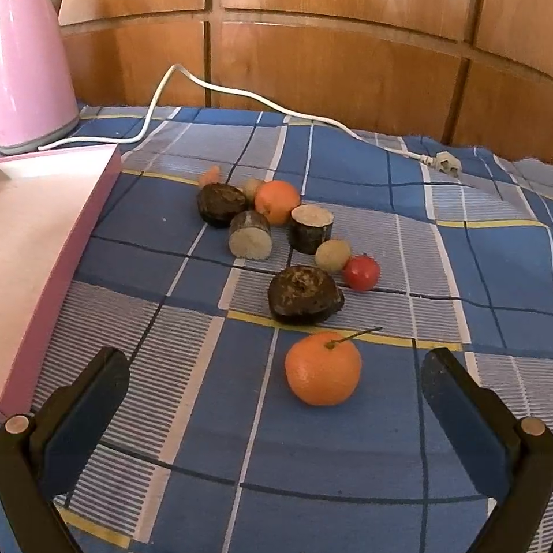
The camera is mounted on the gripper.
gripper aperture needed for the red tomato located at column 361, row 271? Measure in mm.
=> 25 mm, roughly.
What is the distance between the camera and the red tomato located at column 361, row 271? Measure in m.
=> It's 0.237 m away.
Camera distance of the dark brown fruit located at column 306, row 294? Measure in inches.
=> Its depth is about 8.3 in.
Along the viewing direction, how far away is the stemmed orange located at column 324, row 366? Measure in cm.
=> The depth is 16.2 cm.
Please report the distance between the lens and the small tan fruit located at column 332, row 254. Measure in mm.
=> 248 mm or so.
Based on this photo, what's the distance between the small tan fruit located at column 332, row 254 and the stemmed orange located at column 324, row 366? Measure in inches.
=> My estimate is 4.0 in.
